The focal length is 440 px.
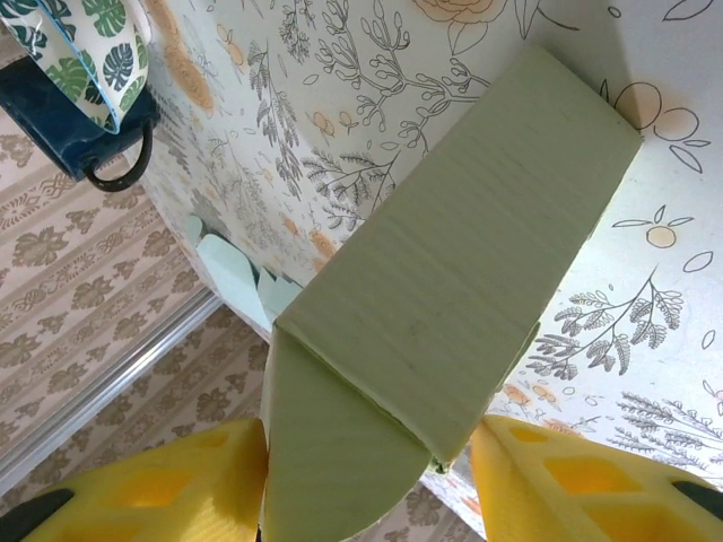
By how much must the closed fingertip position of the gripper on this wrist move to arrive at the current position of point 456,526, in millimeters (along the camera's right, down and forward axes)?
(162, 417, 679)

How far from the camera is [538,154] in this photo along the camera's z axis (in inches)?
4.21

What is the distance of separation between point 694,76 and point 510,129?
0.137 ft

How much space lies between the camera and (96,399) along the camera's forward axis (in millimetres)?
842

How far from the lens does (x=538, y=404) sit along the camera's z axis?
261 millimetres

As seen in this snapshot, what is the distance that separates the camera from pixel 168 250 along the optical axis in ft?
2.629

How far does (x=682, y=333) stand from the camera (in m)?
0.151

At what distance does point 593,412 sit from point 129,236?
0.705 m

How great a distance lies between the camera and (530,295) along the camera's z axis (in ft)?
0.315

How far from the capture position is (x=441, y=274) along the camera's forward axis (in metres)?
0.093

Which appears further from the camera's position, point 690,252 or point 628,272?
point 628,272

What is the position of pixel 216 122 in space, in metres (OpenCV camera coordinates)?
(-0.102, -0.102, 0.302)

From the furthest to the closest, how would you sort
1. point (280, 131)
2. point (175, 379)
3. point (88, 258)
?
1. point (175, 379)
2. point (88, 258)
3. point (280, 131)

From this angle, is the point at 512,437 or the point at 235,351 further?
the point at 235,351

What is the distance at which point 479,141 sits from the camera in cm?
10.4

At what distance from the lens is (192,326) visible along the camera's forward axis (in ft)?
3.081

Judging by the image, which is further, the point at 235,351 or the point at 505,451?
the point at 235,351

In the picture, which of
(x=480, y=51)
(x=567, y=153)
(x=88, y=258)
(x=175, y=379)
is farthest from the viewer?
(x=175, y=379)

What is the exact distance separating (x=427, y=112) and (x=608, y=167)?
0.239 feet

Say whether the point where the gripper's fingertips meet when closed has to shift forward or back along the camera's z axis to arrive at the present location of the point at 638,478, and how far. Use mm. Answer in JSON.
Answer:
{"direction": "back", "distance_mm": 29}

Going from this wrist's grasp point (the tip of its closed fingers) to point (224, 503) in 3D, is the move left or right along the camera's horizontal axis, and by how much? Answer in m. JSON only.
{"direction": "left", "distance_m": 0.023}

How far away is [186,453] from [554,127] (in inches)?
4.28

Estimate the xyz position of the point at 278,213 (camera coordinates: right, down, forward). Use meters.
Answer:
(-0.067, -0.044, 0.341)

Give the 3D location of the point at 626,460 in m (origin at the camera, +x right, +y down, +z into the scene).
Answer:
(0.042, 0.030, 0.070)

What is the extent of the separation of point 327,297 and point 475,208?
0.129 ft

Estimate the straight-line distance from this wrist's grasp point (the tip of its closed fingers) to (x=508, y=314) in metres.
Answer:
0.039

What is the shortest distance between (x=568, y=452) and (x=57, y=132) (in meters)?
0.369
